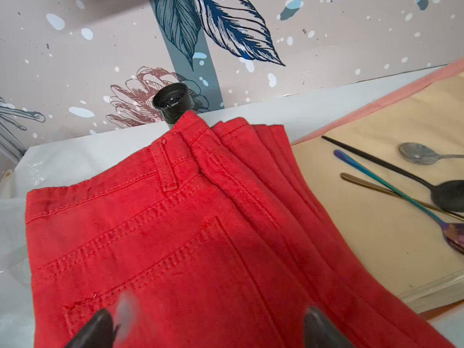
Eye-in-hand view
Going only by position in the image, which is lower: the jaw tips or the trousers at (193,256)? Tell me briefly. The jaw tips are lower in the image.
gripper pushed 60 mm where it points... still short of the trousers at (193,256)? Yes.
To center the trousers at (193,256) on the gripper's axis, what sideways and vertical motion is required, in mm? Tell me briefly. Move 9 mm to the left and 45 mm down.
